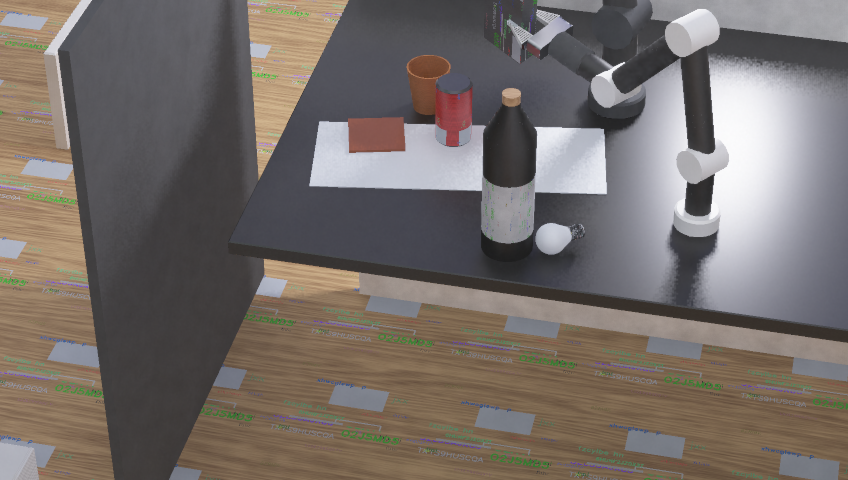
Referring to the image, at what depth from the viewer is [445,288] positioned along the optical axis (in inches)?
178.96

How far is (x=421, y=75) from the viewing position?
12.313ft

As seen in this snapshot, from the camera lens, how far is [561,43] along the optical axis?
355.7cm

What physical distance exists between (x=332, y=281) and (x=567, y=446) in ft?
2.457

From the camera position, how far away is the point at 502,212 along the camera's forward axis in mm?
3330

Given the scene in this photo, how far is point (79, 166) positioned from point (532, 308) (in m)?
1.421

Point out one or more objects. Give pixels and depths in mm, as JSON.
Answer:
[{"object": "can", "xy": [453, 110], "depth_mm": 3600}, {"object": "tile", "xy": [376, 135], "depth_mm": 3675}]

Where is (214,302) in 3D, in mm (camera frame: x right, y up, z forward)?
(-445, -133, 4290)

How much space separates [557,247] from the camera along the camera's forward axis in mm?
3379

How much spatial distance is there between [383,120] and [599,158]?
0.406 m

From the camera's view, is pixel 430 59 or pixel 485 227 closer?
pixel 485 227

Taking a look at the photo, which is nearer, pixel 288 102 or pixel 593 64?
pixel 593 64

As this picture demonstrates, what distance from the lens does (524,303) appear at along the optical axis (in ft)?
14.828

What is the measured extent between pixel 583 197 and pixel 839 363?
3.738 ft

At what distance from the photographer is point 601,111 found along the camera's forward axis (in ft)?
12.216

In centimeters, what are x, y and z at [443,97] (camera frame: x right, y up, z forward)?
(3.5, 25.3, 359.0)

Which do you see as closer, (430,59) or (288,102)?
(430,59)

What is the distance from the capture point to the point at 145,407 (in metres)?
3.916
